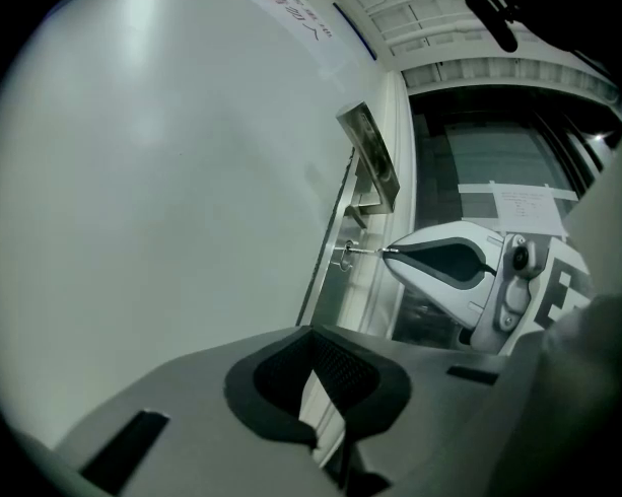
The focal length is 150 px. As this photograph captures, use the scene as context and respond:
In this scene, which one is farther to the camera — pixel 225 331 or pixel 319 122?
pixel 319 122

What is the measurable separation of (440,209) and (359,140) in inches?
24.78

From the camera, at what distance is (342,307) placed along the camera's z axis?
19.5 cm

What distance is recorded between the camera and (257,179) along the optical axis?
111mm

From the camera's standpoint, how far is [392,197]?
0.158m

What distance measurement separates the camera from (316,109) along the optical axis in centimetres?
14.8

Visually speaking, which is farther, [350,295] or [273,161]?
[350,295]

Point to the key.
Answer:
(363, 251)

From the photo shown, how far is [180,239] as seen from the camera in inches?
3.05

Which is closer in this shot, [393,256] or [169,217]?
[169,217]

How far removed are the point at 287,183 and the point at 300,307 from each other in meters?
0.125

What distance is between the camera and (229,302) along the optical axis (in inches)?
4.04

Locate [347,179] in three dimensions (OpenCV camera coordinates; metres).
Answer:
(0.049, -0.094, 0.193)

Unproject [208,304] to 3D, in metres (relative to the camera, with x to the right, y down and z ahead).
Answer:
(-0.072, 0.039, 0.091)

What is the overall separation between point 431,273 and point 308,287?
0.120 metres

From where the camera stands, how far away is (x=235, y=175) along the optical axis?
99 millimetres

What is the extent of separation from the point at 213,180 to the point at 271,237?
0.062 metres

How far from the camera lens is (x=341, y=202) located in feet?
0.606
